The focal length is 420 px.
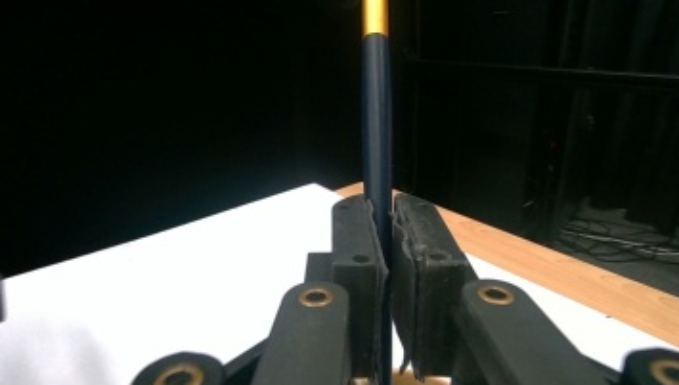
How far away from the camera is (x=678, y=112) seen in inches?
61.70

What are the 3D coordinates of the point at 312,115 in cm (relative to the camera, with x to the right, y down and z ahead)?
(-7.2, -20.5, 112.6)

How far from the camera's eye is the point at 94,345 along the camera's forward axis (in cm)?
31.4

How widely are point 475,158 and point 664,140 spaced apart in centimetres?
78.0

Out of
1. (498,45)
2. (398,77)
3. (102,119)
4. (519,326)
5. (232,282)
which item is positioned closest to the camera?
(519,326)

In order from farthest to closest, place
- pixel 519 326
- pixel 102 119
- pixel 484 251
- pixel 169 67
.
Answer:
pixel 169 67
pixel 102 119
pixel 484 251
pixel 519 326

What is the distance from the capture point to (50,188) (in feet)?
2.419

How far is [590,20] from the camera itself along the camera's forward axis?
52.60 inches

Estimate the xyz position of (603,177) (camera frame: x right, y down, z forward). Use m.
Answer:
(1.160, -0.067, 1.807)

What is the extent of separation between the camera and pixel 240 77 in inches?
37.32

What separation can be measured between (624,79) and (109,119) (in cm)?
105.7

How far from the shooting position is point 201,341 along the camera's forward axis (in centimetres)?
31.3

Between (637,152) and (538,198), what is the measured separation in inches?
22.82

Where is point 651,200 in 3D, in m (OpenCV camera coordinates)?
(1.298, 0.032, 1.703)

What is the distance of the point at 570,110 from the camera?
1.299m

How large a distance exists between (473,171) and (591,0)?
0.652 m

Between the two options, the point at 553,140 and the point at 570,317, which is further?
the point at 553,140

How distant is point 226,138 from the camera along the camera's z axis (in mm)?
956

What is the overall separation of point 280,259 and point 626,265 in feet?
5.301

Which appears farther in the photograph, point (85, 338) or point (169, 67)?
point (169, 67)

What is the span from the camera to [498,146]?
4.856 feet

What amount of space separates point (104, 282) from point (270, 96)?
70.0 cm

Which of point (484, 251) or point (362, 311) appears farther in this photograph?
point (484, 251)
